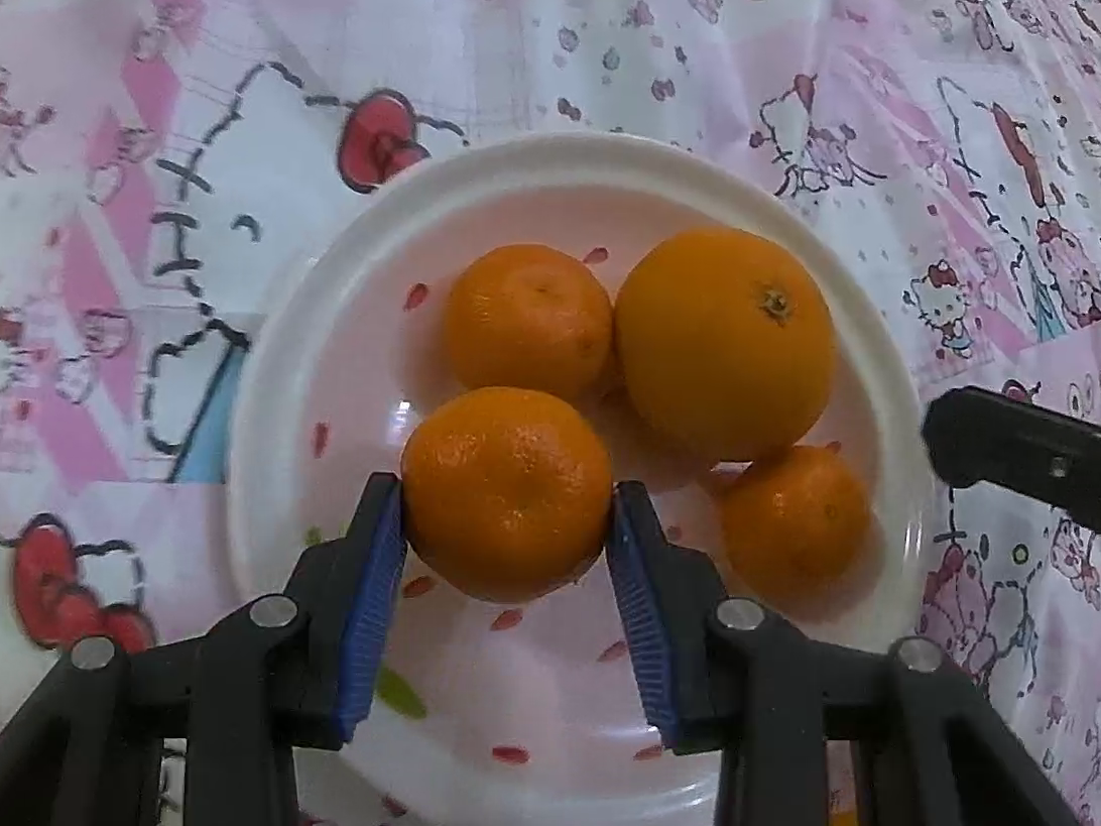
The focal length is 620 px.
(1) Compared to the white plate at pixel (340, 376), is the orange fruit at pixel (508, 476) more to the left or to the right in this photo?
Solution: right
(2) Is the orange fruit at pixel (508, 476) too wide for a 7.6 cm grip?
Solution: no
